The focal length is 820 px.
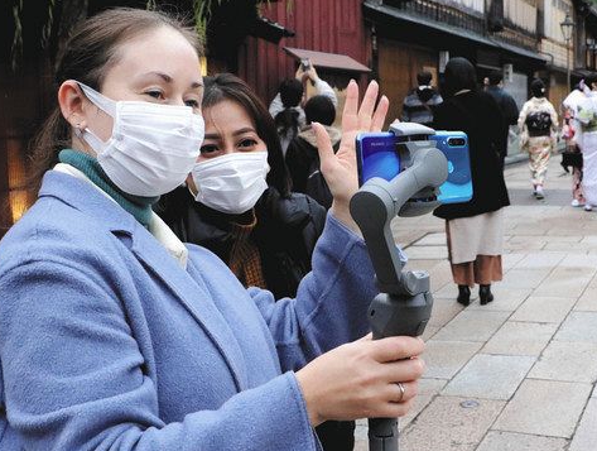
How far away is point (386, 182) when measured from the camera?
1.13 meters

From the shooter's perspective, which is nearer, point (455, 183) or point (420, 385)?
point (455, 183)

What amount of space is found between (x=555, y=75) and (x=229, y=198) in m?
32.7

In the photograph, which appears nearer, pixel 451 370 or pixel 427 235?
pixel 451 370

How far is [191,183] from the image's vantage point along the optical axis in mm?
2597

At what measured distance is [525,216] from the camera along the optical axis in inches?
492

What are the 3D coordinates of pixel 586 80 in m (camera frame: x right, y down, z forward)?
(4.42, -2.23, 12.38)

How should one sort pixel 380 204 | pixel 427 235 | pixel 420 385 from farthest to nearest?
pixel 427 235 → pixel 420 385 → pixel 380 204

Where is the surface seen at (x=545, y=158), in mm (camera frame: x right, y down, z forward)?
(4329, -1171, 14148)

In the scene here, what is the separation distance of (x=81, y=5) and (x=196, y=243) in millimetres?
2691

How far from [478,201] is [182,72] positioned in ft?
18.9

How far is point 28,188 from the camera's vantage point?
1.74 meters

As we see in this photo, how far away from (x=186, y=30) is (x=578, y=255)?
8.35 metres

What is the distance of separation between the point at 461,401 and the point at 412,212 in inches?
153

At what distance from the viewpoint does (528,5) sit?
27.3 meters

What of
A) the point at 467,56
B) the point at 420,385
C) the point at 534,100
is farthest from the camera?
the point at 467,56

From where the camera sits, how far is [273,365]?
5.29 ft

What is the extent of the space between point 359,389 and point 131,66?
701 mm

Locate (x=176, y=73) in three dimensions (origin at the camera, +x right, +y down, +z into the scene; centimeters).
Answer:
(-22, -27, 148)

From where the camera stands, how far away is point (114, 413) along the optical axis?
43.6 inches

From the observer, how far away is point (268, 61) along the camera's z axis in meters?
11.4

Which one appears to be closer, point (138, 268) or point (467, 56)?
point (138, 268)

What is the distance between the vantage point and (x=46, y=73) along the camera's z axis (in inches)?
308
